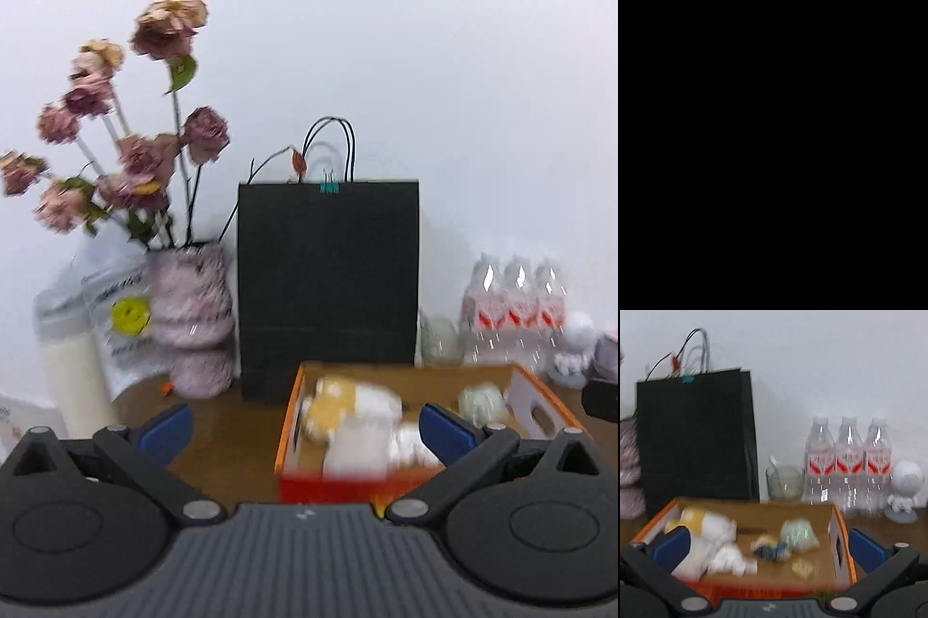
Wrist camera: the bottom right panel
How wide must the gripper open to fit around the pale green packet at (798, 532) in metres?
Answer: 0.062 m
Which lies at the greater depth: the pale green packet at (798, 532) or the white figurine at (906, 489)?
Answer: the white figurine
